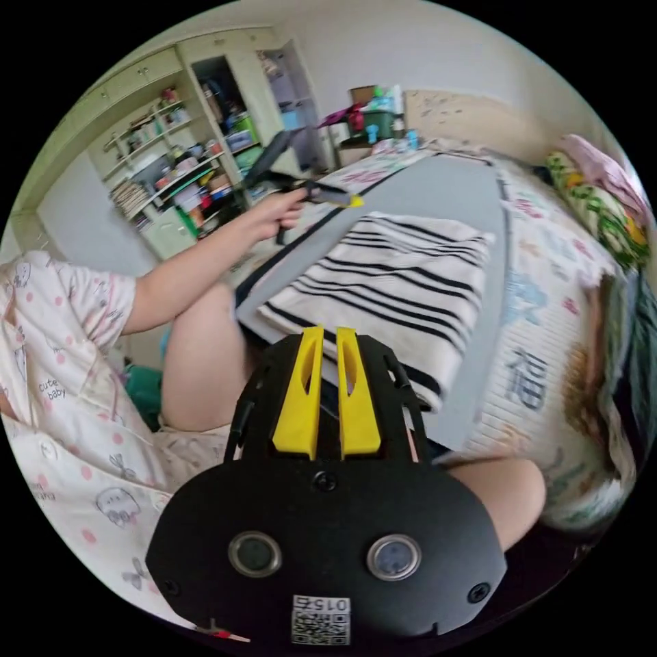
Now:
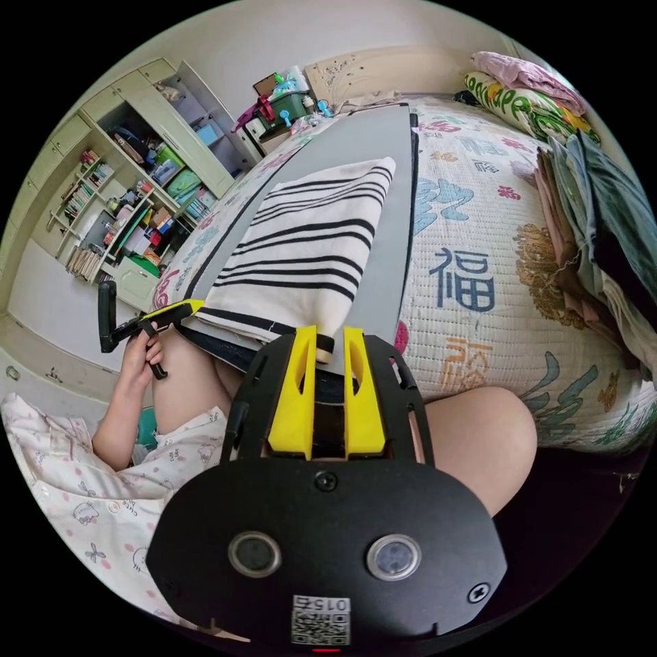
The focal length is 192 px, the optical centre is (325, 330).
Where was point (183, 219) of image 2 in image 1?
[241, 194]
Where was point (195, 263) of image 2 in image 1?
[262, 253]
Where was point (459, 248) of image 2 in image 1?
[529, 351]
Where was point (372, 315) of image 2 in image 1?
[462, 391]
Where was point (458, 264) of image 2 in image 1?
[526, 366]
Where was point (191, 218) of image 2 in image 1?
[247, 195]
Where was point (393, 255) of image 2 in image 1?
[486, 341]
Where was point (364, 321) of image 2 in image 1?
[455, 394]
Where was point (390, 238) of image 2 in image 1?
[485, 323]
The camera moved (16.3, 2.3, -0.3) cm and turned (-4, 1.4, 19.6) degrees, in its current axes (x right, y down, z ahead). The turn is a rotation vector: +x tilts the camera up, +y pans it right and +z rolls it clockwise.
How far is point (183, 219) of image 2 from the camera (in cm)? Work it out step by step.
Match in image 1: (241, 194)
Lens distortion: too large to triangulate
Depth by eye ≈ 212.3 cm
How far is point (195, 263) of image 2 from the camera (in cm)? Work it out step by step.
Match in image 1: (262, 253)
Lens distortion: too large to triangulate
Depth by eye ≈ 63.2 cm
